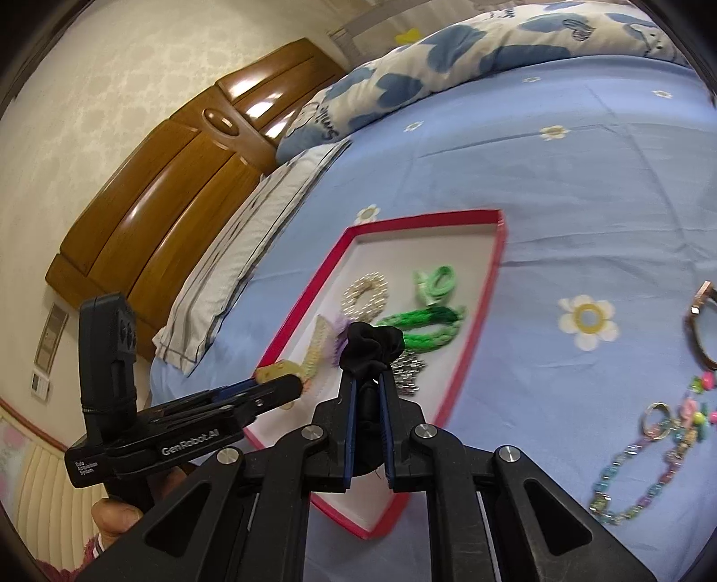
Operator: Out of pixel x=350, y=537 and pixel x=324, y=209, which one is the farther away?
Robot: pixel x=324, y=209
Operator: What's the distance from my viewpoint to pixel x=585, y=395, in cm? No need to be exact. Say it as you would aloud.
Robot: thirteen centimetres
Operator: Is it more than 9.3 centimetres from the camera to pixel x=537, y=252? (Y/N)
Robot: Y
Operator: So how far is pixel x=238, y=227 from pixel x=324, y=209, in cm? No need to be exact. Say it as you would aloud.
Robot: twenty-nine centimetres
